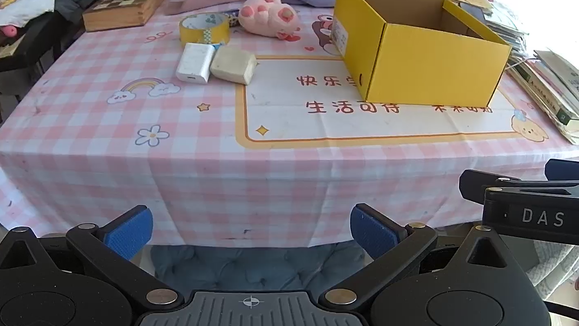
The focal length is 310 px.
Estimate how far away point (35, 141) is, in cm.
33.0
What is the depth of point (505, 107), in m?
0.41
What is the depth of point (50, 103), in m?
0.39
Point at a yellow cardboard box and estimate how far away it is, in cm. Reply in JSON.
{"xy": [407, 47], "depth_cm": 33.6}
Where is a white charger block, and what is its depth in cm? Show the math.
Location: (195, 60)
Edge pixels: (190, 82), (200, 43)
Size in pixels = sqrt((200 - 190)^2 + (82 - 43)^2) = 40 px
Physical size: about 5.7 cm
Distance from the camera = focal length * physical size / size in pixels = 310 * 5.7 / 40 = 44.2 cm
